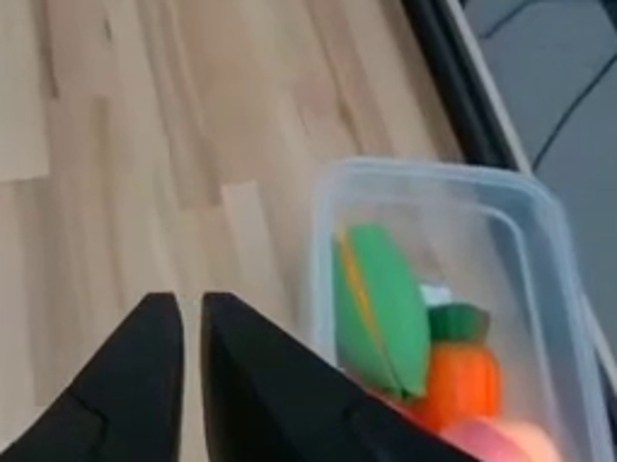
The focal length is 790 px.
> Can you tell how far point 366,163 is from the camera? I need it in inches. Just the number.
15.6
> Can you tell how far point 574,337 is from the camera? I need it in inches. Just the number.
15.7
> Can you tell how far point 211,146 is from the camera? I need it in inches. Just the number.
18.7
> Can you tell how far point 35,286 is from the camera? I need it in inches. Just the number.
16.1
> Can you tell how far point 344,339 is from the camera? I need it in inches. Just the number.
16.2
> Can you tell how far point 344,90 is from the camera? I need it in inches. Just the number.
20.5
